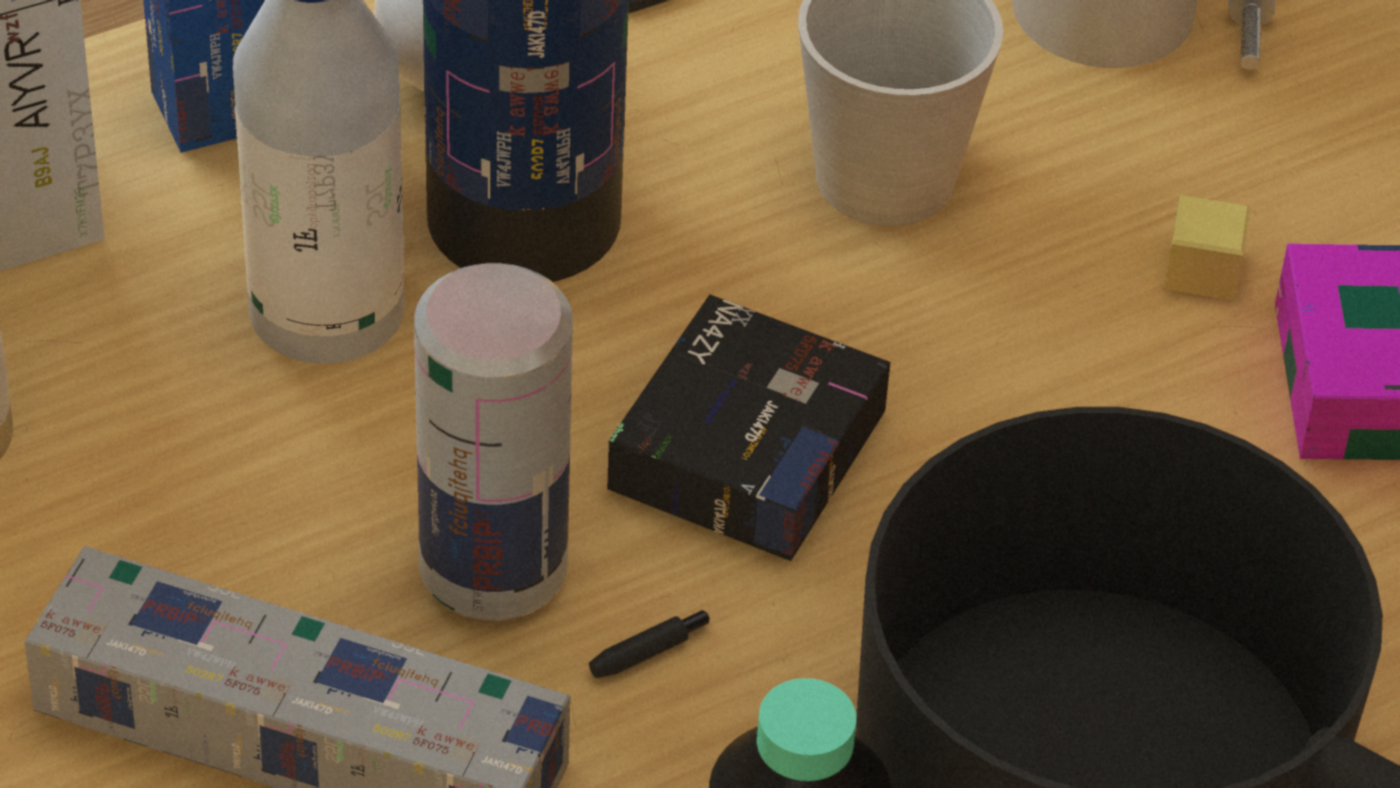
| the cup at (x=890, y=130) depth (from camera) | 1.49 m |
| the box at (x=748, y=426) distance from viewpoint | 1.43 m |
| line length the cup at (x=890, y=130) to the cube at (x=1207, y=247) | 0.13 m |
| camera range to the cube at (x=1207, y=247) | 1.50 m |
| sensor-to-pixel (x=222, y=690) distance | 1.32 m |
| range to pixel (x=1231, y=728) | 1.37 m |
